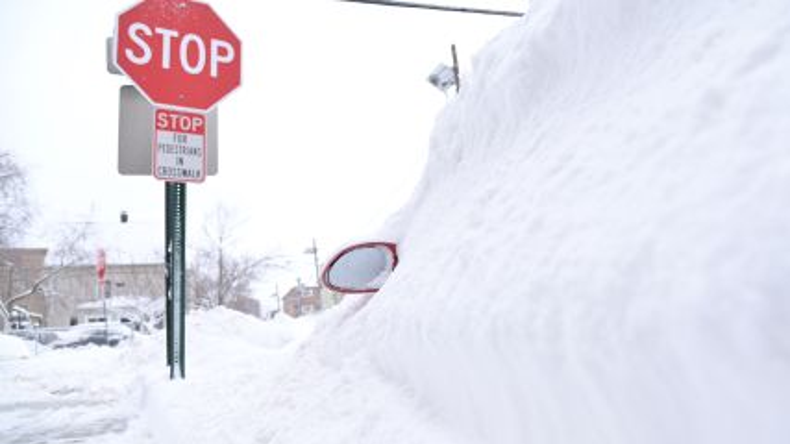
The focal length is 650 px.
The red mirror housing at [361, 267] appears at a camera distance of 2.110 m.
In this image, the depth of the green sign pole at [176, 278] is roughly 3.334 m.
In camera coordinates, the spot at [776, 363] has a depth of 0.960 m.
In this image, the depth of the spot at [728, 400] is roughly 0.992 m.
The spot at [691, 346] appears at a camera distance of 1.013 m.
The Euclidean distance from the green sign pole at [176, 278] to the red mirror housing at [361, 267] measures 1.651 m.
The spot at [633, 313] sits 1.067 m from the camera.
